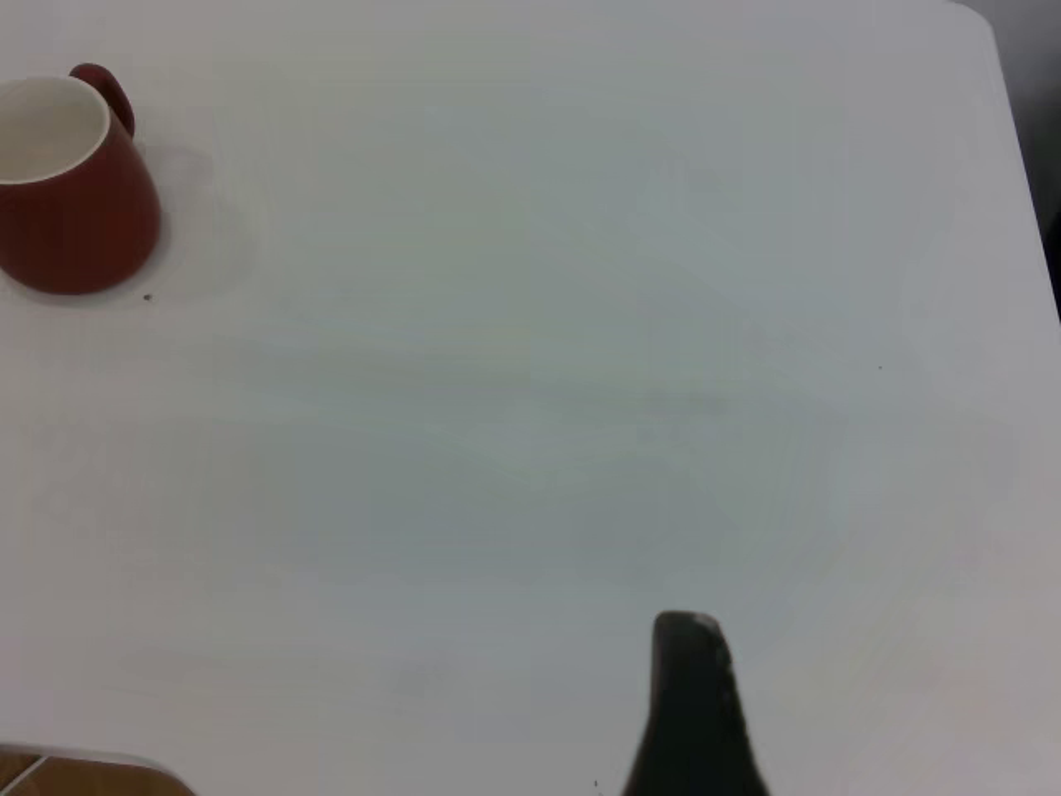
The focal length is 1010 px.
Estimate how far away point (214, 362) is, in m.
0.545
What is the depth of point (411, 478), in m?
0.514
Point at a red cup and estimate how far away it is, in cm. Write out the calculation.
Pixel: (78, 198)
Opposite edges: (80, 67), (80, 292)
Apparent size = 292 − 67 = 225 px
True size ≈ 12.2 cm
Distance from the camera = focal length × true size / apparent size = 1010 × 12.2 / 225 = 54.8 cm
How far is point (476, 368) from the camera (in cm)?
54.8
